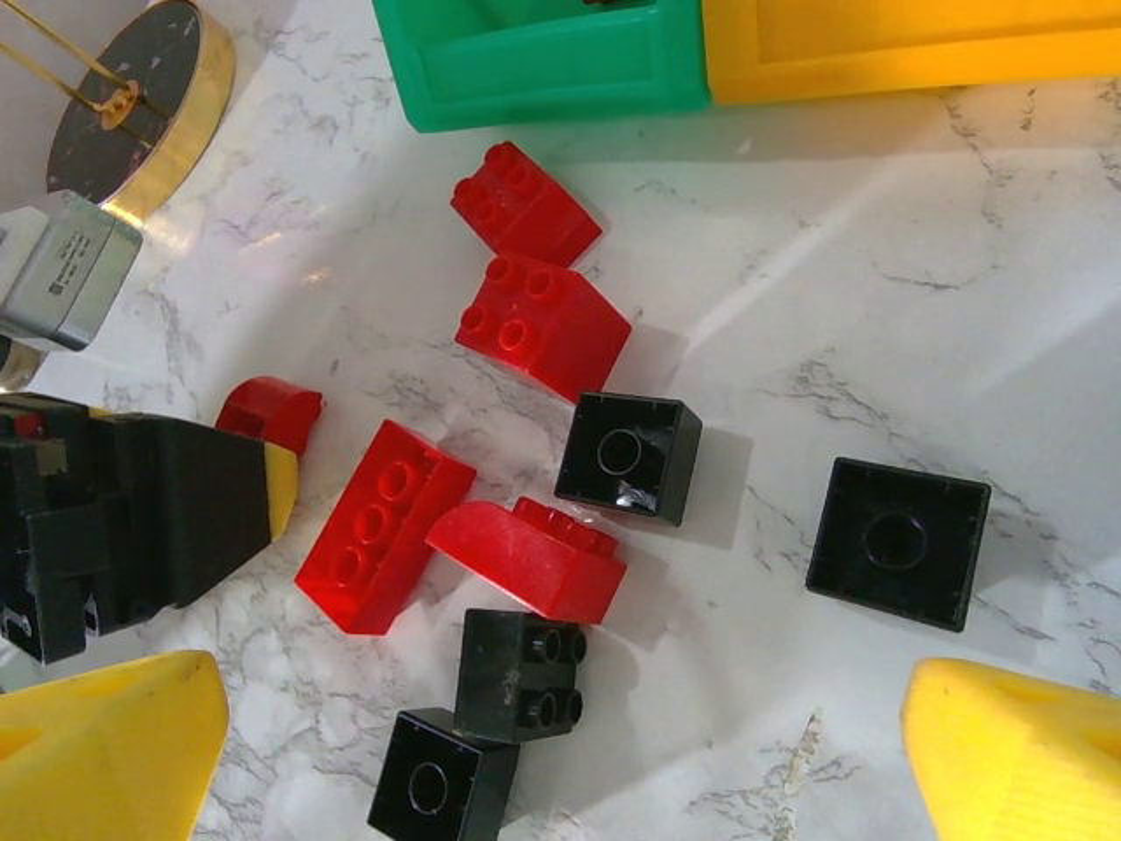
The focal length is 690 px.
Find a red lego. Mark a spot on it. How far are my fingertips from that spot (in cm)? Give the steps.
Where the fingertips would meet: at (564, 692), depth ≈ 9.3 cm
Red lego: at (368, 559), depth ≈ 22.3 cm
Ahead = object depth - fingertip depth = 22.3 - 9.3 = 13.0 cm
Right of the fingertips ≈ -6.2 cm
Down from the fingertips ≈ 0.7 cm
Distance = √(ahead² + right² + down²) = √(13.0² + (-6.2)² + 0.7²) = 14.4 cm
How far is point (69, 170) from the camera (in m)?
0.427
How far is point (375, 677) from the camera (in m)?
0.232
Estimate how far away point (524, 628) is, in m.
0.176
